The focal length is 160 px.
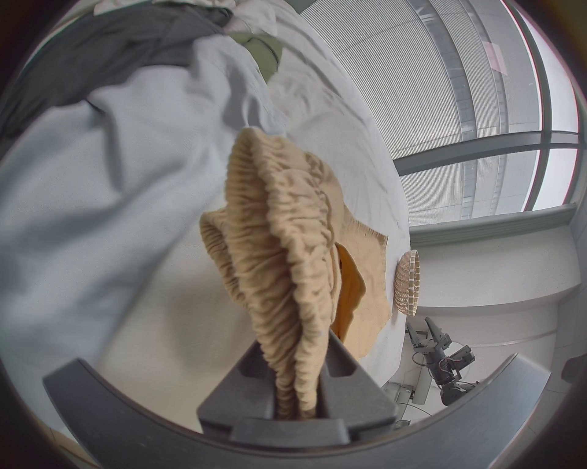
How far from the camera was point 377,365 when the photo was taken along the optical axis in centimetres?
37.5

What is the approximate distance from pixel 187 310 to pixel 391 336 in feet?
2.300

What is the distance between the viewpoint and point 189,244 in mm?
104

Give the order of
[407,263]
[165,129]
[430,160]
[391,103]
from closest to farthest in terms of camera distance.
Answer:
1. [165,129]
2. [407,263]
3. [391,103]
4. [430,160]

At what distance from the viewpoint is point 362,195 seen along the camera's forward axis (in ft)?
1.175

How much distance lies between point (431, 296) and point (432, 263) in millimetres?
393

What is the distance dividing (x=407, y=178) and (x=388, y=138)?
39.2 cm

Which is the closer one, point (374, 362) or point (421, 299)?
point (374, 362)

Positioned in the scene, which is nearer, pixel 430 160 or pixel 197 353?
pixel 197 353

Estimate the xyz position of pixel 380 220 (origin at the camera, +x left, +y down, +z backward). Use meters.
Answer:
(-0.266, -0.045, -0.444)

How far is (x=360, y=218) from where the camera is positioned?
0.333 meters

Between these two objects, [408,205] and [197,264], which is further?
[408,205]

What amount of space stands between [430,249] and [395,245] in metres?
1.587

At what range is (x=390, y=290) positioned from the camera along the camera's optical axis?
1.559 feet

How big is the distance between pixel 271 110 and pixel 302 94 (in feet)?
0.510

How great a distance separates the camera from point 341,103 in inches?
14.06

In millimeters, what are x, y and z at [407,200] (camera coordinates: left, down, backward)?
(-1136, -342, -1335)

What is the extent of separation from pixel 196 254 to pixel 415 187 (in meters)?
1.676

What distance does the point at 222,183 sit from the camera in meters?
0.122

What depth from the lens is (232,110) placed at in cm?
11.7

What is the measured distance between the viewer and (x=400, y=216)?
794 mm

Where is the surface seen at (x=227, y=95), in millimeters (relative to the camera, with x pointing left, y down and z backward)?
(60, -127, -108)

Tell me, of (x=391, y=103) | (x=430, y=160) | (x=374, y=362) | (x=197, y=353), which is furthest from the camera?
(x=430, y=160)
